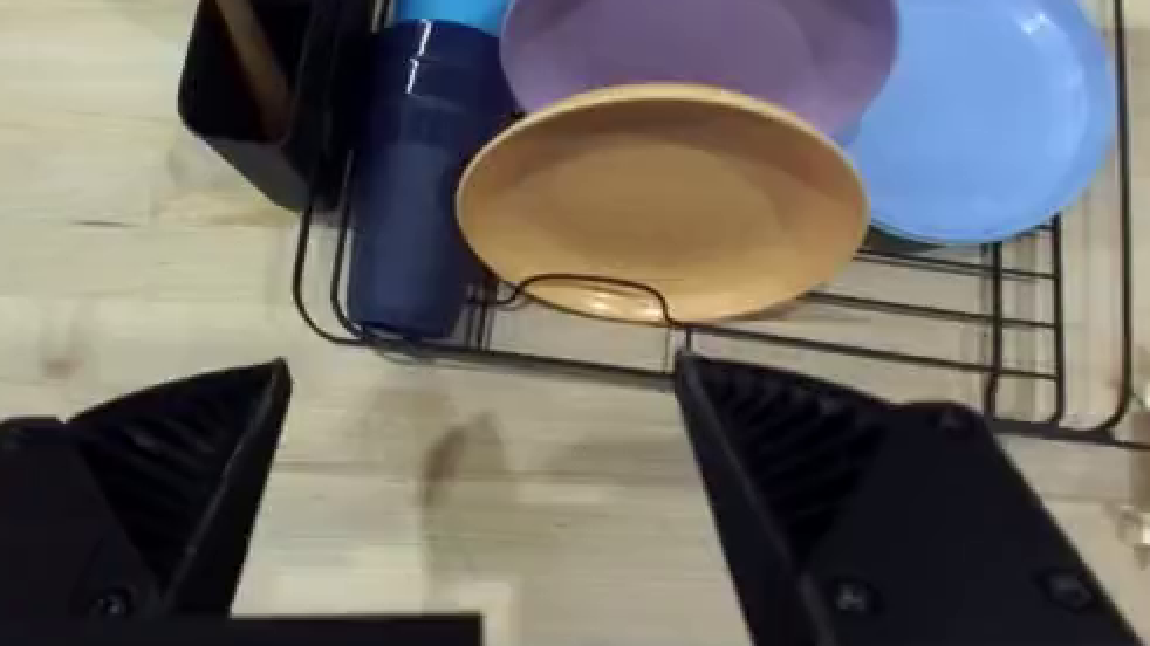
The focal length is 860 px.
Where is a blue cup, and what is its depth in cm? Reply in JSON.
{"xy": [441, 106], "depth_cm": 40.1}
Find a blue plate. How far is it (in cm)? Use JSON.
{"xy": [982, 136], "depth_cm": 46.1}
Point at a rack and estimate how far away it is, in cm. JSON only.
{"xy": [1017, 354], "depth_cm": 45.7}
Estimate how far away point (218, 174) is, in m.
0.498
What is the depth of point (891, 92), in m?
0.469
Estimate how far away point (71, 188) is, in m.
0.498
